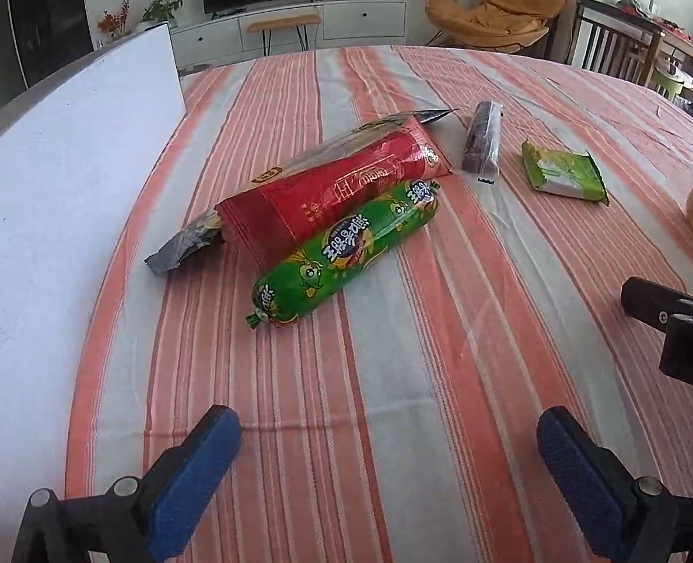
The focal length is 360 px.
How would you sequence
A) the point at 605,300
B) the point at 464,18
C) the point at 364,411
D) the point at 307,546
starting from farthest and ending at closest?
the point at 464,18 → the point at 605,300 → the point at 364,411 → the point at 307,546

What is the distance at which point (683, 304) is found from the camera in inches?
3.52

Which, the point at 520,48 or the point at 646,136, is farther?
the point at 520,48

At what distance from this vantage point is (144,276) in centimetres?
16.3

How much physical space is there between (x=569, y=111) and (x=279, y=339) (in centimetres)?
36.2

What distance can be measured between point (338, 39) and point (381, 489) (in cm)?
279.2

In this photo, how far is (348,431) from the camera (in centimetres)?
11.1

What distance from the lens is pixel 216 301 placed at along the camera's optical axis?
151mm

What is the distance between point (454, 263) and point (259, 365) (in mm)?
94

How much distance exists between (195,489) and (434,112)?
0.25 metres

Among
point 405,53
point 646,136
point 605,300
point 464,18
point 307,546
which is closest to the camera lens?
point 307,546

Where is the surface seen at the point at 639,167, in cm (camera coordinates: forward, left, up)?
(22.6, -25.2, 10.8)

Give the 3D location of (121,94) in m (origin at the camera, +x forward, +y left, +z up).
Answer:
(0.178, 0.151, 0.124)

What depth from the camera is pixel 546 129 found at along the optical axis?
0.839ft

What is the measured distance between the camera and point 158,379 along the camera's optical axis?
0.415 feet

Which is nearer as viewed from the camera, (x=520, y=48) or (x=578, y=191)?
(x=578, y=191)

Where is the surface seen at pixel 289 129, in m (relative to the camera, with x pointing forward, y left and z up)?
(0.255, 0.045, 0.116)

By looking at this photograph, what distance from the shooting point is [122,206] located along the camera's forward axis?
19.2cm

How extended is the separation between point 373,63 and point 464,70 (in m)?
0.11

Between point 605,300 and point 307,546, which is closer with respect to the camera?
point 307,546

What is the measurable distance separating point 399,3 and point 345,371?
9.285 feet

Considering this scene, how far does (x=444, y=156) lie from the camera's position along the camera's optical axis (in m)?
0.22

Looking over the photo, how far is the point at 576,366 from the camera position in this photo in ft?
0.39
